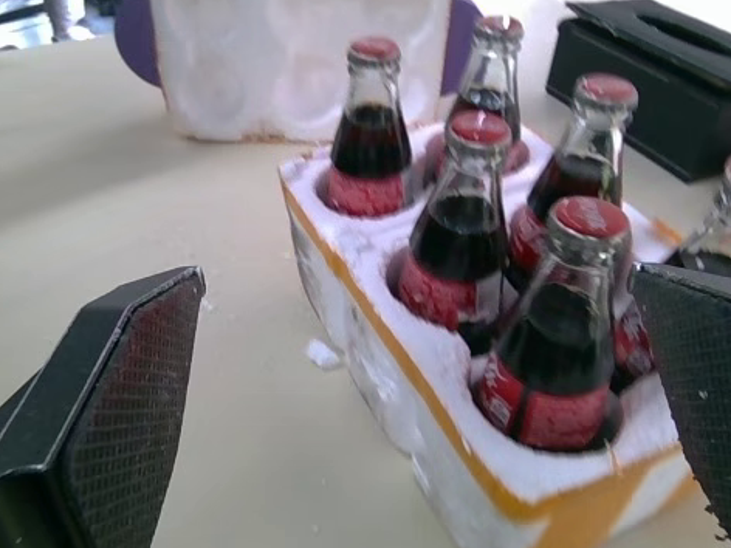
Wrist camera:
A string stretched from pixel (181, 364) to pixel (519, 445) would measure 7.6 inches.
Pixel (318, 389) is at a depth of 14.8 inches.
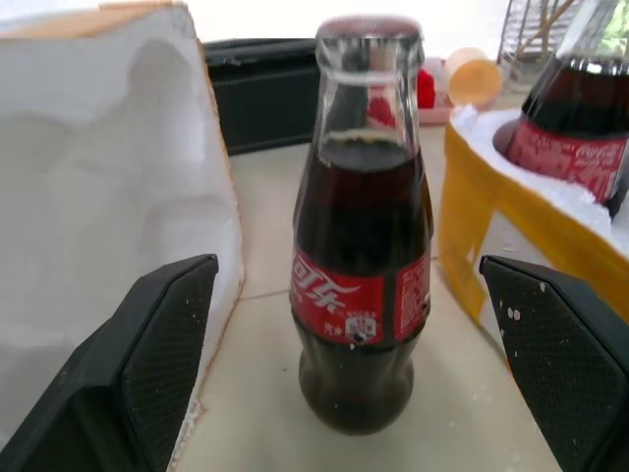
A string stretched from pixel (546, 225) to pixel (357, 357) would measure 3.8 inches.
Pixel (257, 141) is at a depth of 16.7 inches.
